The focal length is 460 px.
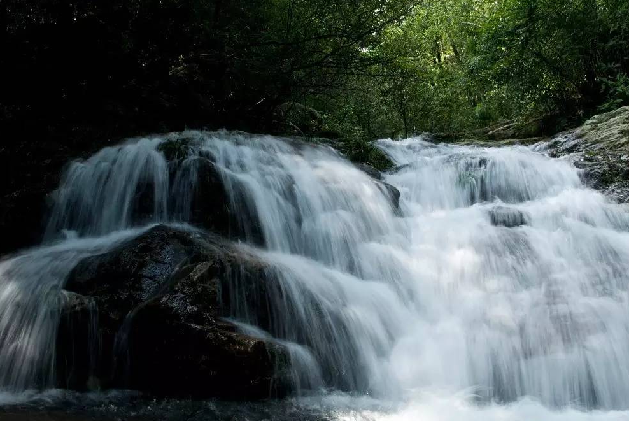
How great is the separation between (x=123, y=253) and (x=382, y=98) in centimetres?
1213

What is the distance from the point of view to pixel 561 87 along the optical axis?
1394 centimetres

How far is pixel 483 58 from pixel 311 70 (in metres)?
5.65

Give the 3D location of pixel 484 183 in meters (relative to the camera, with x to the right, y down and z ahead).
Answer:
(3.66, -0.59, 10.19)

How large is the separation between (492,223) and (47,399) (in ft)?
23.0

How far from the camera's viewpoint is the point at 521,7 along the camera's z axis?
41.7 feet

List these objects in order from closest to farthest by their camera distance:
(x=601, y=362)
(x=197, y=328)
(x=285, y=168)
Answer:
(x=197, y=328), (x=601, y=362), (x=285, y=168)

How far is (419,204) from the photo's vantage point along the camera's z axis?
9.76 meters

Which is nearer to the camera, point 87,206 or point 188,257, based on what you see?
point 188,257

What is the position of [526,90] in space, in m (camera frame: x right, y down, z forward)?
(6.25, -3.53, 13.94)

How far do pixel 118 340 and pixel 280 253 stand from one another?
111 inches

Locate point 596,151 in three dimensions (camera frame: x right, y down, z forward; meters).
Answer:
(5.94, -1.24, 10.04)

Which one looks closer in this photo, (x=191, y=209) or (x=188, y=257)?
(x=188, y=257)

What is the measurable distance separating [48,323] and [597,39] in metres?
14.6

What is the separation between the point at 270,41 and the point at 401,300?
720 centimetres

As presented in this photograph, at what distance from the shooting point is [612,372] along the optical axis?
4999 mm

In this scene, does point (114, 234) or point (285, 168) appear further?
point (285, 168)

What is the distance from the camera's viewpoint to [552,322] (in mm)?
5588

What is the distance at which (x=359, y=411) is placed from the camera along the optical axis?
4.25 meters

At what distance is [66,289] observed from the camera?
16.6 ft

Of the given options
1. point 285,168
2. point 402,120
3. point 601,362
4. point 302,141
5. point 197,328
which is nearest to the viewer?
point 197,328

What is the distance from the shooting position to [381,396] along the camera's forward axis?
186 inches

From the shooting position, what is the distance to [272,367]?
4.36m
